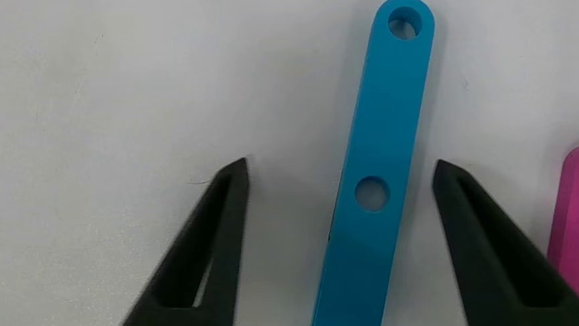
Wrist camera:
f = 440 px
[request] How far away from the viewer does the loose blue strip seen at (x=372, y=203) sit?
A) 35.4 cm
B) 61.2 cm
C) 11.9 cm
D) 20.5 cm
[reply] C)
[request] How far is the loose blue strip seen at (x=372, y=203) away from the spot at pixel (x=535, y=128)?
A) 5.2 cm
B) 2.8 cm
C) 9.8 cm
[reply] A)
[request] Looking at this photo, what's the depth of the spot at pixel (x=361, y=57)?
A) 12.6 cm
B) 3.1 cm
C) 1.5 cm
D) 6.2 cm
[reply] A)
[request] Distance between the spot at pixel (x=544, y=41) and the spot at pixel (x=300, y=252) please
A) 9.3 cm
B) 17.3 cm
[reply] A)
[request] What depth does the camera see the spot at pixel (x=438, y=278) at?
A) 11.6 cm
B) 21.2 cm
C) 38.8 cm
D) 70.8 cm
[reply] A)
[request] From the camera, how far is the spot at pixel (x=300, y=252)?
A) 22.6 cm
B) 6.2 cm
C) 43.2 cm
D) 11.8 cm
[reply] D)
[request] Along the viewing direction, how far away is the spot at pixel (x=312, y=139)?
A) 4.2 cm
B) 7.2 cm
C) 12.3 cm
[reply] C)
